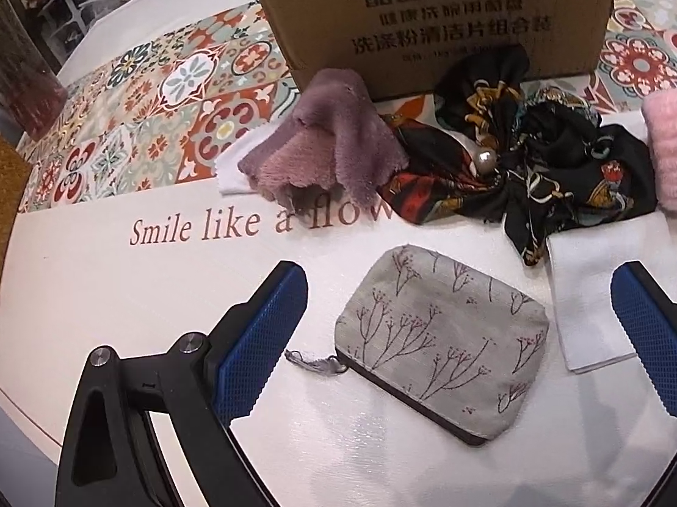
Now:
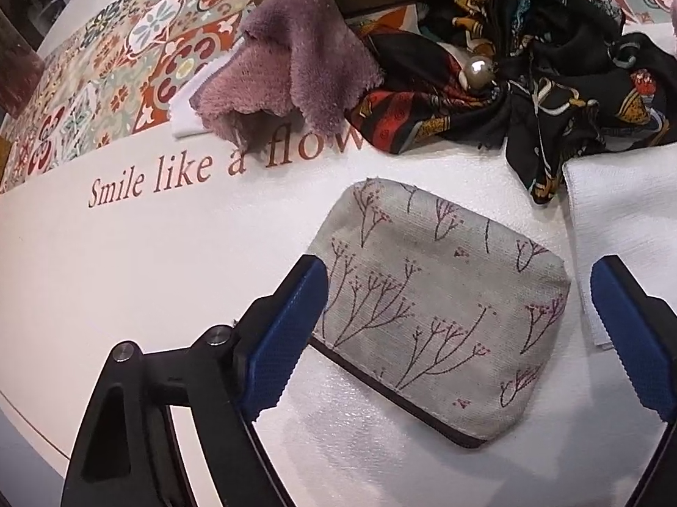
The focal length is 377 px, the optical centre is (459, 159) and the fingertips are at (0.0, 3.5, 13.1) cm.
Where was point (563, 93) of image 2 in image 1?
[548, 185]
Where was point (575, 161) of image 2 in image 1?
[555, 235]
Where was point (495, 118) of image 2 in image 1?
[497, 199]
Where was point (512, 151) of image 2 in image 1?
[509, 224]
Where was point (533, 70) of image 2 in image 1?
[528, 160]
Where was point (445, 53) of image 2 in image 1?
[459, 146]
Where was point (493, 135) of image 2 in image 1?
[495, 212]
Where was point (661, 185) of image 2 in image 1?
[623, 251]
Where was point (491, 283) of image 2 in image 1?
[492, 322]
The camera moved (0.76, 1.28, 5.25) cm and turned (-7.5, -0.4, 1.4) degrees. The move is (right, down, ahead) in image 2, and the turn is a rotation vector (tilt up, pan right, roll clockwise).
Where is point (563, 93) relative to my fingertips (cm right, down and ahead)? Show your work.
Same point in image 1: (548, 185)
Lens distortion: too large to triangulate
Depth ~ 13.6 cm
Right of the camera ~ 3.9 cm
Down from the camera ~ -2.5 cm
From the fingertips = (right, down, depth) - fingertips = (3.9, -2.5, 13.6) - (0.0, 3.5, 13.1) = (3.9, -6.0, 0.5) cm
Between the fingers? no
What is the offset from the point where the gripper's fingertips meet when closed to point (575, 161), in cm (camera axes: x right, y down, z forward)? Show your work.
Same point in image 1: (555, 235)
Lens distortion: too large to triangulate
Depth ~ 14.0 cm
Right of the camera ~ 4.5 cm
Down from the camera ~ 0.1 cm
From the fingertips = (right, down, depth) - fingertips = (4.5, 0.1, 14.0) - (0.0, 3.5, 13.1) = (4.5, -3.4, 0.9) cm
Between the fingers? no
